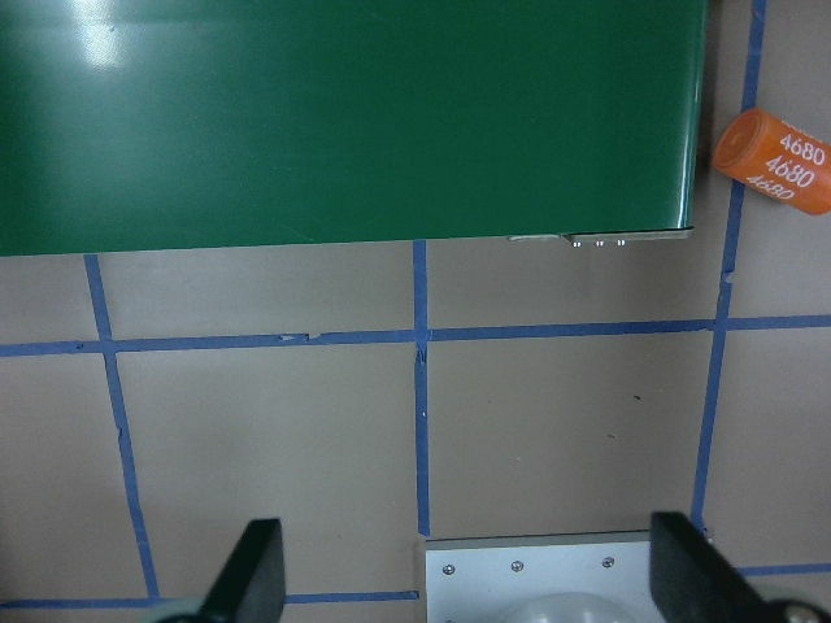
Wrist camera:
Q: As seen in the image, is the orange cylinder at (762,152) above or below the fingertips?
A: above
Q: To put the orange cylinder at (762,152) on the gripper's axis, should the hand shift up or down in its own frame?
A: up
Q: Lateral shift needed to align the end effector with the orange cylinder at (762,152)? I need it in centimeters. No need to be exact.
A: 22 cm to the right
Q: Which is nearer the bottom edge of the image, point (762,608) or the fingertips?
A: point (762,608)
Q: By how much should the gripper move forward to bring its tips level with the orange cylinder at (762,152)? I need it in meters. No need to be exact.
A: 0.26 m
